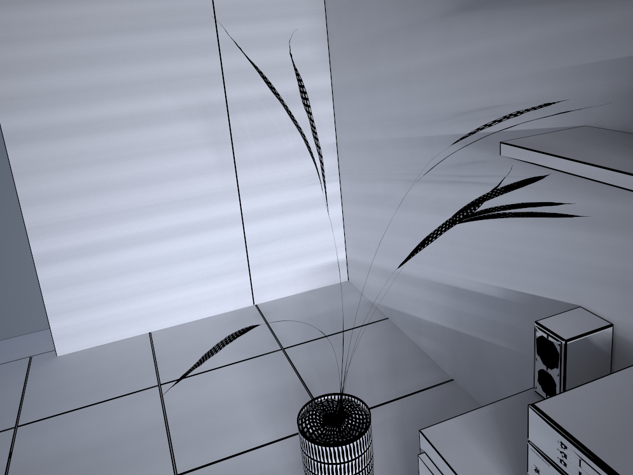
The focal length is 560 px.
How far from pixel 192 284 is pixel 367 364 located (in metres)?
1.09

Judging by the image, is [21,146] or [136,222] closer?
[21,146]

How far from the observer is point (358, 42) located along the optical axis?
8.69 feet

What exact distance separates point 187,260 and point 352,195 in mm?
981

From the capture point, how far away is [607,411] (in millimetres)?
1200

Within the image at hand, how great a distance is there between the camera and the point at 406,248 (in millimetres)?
2667

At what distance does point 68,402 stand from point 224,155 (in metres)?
1.38

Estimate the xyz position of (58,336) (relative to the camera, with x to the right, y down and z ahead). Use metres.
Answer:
(-1.34, 0.51, 2.99)

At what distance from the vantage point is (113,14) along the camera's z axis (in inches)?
102

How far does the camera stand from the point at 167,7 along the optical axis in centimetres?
265

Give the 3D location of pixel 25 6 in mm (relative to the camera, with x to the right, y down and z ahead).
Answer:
(-1317, -1045, 2447)

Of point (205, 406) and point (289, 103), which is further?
point (289, 103)

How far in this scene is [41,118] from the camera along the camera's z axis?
2.62m

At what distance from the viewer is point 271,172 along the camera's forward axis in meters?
3.12

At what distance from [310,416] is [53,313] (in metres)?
1.82

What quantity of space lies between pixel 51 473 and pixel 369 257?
1.75 meters

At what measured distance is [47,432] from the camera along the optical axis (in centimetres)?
247

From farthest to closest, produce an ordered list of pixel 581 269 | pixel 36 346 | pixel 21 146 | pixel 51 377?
pixel 36 346, pixel 51 377, pixel 21 146, pixel 581 269

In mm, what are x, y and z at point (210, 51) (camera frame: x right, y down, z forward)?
(-542, -950, 2793)

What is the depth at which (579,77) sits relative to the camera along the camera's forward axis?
146 cm

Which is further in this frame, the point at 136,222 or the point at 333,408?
the point at 136,222

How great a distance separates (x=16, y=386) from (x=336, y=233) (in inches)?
72.0

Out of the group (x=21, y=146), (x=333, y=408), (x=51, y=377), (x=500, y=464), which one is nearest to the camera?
(x=500, y=464)
